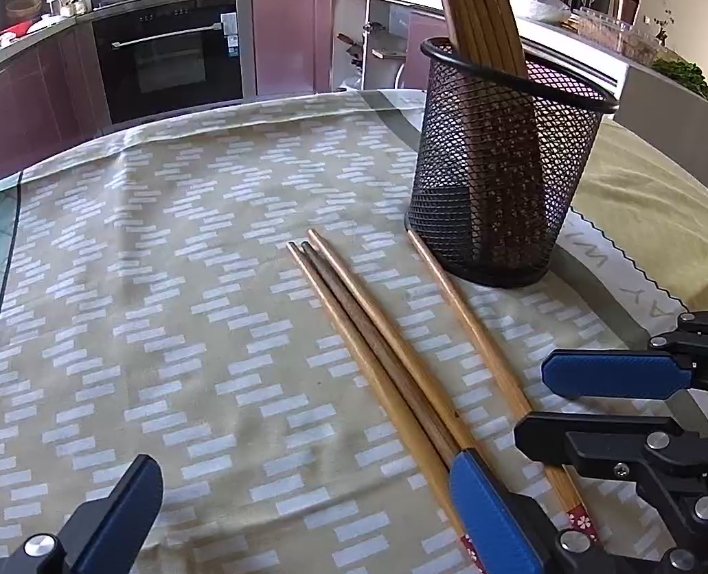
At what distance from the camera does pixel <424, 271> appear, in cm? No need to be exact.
20cm or so.
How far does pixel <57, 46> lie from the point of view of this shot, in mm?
Its depth is about 1322mm.
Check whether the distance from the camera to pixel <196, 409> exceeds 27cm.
No
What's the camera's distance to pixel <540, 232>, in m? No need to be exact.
0.18m, roughly.
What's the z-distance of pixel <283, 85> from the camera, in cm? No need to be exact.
Around 223cm.
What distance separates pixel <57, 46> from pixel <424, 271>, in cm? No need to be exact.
Around 206cm, point to point.
